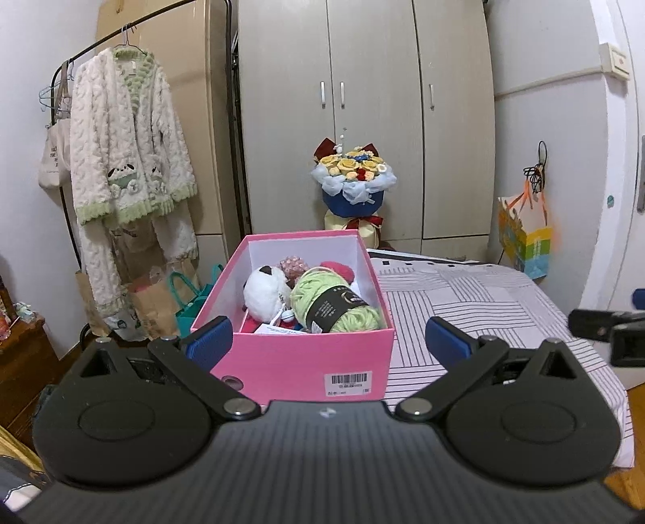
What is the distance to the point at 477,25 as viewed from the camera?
905 millimetres

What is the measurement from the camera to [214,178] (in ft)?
4.044

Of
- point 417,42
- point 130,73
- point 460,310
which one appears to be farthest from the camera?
point 417,42

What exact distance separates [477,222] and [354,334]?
3.848ft

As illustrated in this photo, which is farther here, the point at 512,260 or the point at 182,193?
the point at 182,193

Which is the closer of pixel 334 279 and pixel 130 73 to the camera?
pixel 334 279

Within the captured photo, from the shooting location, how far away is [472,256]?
128.9 centimetres

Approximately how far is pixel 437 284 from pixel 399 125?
75.5 cm

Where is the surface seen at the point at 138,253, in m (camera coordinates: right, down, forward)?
(-0.942, 0.026, 1.310)

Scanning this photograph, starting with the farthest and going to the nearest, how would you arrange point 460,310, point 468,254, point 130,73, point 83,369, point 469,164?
point 468,254 > point 469,164 > point 130,73 > point 460,310 > point 83,369

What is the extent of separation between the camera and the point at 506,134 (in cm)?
104.9

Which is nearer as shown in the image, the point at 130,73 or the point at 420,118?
the point at 130,73

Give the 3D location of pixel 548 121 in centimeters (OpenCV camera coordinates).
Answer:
(74.6, -42.4, 73.5)

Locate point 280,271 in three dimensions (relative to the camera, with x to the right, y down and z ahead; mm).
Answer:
(-67, 35, 446)

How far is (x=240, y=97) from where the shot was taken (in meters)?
1.019

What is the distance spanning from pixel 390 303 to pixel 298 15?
1092 mm

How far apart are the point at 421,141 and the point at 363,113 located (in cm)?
25.7

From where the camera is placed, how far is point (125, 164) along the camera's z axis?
2.679 feet

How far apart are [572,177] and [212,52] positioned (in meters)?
1.460

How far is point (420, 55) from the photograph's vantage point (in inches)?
38.26

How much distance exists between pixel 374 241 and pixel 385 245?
15.9 cm

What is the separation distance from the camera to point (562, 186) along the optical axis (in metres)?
0.708

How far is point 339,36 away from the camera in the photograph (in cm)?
94.4
